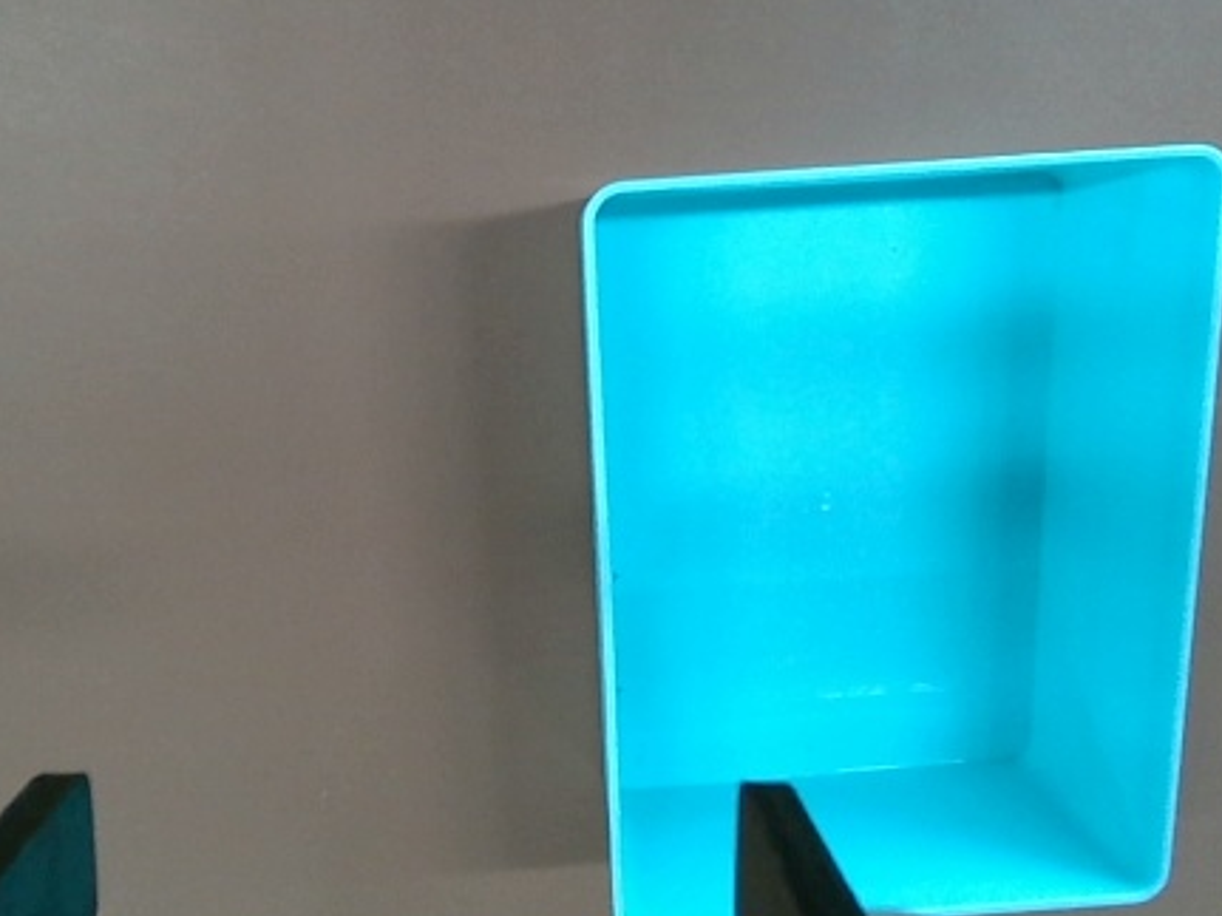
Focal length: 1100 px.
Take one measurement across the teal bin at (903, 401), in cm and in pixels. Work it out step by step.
True span ≈ 25.2 cm
Opposite edges: (600, 558), (1197, 531)
Span in pixels = √((1197 - 600)² + (558 - 531)²) = 598 px
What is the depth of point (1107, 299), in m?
0.48
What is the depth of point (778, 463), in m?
0.52
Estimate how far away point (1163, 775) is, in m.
0.46
